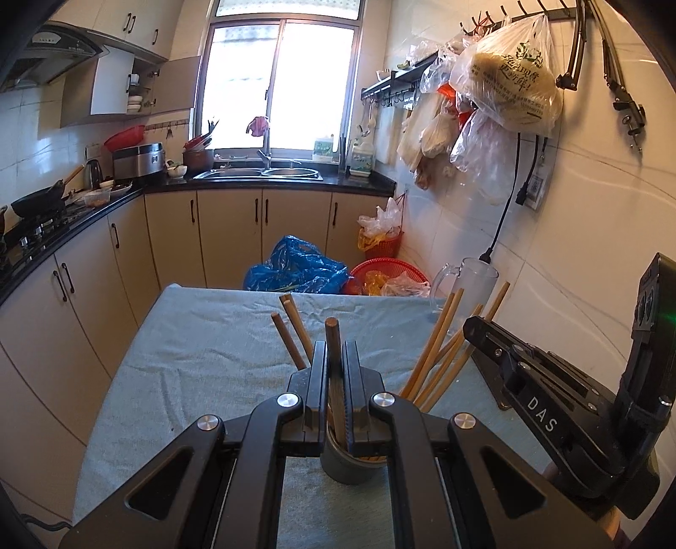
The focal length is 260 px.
Operator: From the viewpoint of this shot, is pixel x=416, y=227 under 50 centimeters away? Reply YES or NO.
Robot: NO
Operator: How far is pixel x=485, y=226 from pixel x=439, y=100?
Robot: roughly 48.2 centimeters
Operator: How much greater is the camera distance to pixel x=315, y=108 than to pixel x=448, y=96?
Robot: roughly 101.2 centimeters
Operator: I'd like to know the distance between pixel x=416, y=227 and pixel x=448, y=96.
Robot: roughly 62.6 centimeters
